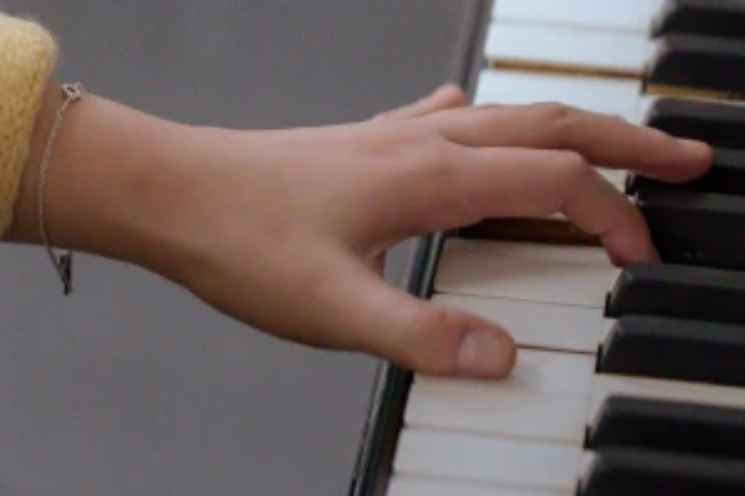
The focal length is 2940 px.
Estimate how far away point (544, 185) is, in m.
0.857
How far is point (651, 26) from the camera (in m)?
0.918
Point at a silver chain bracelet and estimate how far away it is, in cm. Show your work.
Position in the image: (53, 130)
Opposite edges: (63, 290), (71, 81)
Size in pixels = sqrt((71 - 63)**2 + (290 - 81)**2) = 209 px
Actual size ~ 7.0 cm
Distance from the camera = focal length * actual size / size in pixels = 2940 * 7.0 / 209 = 98.5 cm
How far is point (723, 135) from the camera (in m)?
0.882
